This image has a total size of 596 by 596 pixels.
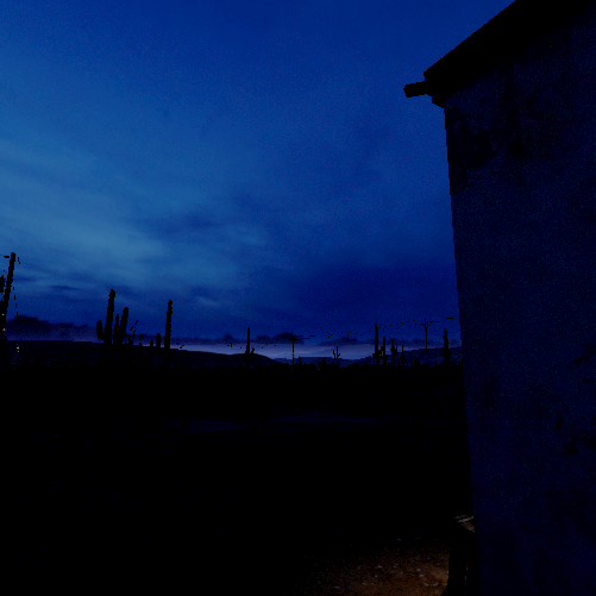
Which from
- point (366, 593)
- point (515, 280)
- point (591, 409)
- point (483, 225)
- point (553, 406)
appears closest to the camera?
point (591, 409)

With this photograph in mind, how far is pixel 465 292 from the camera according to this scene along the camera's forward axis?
243 centimetres

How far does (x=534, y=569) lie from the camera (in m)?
1.99

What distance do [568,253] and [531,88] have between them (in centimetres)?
101

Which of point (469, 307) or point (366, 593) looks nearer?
point (469, 307)

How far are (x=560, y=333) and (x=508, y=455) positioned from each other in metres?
0.73

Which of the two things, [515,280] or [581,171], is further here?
[515,280]

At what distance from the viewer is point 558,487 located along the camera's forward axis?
6.31 ft

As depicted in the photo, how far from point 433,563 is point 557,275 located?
3959 millimetres

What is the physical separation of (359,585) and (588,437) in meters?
3.14

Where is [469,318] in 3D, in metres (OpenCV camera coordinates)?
(1.08, 0.12, 2.40)

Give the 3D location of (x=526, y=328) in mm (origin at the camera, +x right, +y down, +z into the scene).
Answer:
(1254, 161, 2101)

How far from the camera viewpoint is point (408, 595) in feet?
12.6

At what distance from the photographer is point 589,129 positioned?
1898 millimetres

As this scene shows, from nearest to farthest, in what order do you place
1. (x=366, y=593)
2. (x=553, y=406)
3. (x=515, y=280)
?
1. (x=553, y=406)
2. (x=515, y=280)
3. (x=366, y=593)

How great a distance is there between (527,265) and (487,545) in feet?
5.20

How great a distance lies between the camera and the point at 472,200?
2437 mm

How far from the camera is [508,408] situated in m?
2.16

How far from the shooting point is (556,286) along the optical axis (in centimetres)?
199

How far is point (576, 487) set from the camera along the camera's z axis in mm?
1860

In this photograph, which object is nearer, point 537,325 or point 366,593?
point 537,325

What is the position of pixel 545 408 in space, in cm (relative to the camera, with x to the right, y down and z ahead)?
(128, 56, 200)

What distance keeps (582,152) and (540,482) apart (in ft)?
5.56
